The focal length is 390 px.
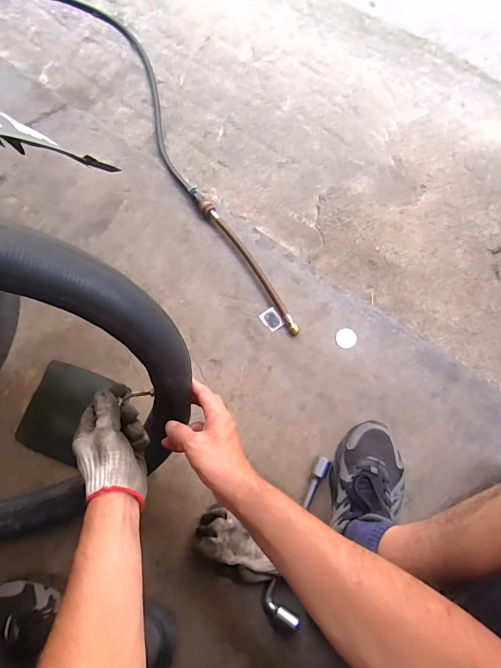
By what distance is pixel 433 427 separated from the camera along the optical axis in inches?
26.26

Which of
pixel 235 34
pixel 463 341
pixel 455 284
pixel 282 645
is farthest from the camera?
pixel 235 34

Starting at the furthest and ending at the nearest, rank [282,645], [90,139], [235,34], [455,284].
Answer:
[235,34] → [90,139] → [455,284] → [282,645]

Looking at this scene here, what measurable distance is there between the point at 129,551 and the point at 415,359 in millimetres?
555

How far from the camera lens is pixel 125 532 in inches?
15.29

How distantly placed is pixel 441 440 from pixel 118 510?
1.736ft

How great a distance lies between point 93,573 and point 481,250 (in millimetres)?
934

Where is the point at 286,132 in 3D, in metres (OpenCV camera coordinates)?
(0.089, -0.500, 0.970)

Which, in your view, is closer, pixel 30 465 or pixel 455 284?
pixel 30 465

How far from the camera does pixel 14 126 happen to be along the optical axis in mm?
442

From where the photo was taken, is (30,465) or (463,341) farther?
(463,341)

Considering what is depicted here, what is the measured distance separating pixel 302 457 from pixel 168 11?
1331 millimetres

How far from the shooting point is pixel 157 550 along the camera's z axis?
0.617 m

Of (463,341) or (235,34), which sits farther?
(235,34)

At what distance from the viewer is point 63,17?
3.707 feet

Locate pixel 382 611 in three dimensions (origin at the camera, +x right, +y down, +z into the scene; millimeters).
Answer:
(104, 219, 307)

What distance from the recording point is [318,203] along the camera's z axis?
87.6 centimetres

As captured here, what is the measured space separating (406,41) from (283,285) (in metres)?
1.155

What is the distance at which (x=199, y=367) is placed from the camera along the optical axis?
714 mm

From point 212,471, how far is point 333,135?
2.999 ft

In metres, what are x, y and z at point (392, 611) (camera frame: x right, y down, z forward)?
(0.111, 0.216, 0.303)

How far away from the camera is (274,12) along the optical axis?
1.285 meters

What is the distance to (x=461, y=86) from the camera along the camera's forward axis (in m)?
1.219
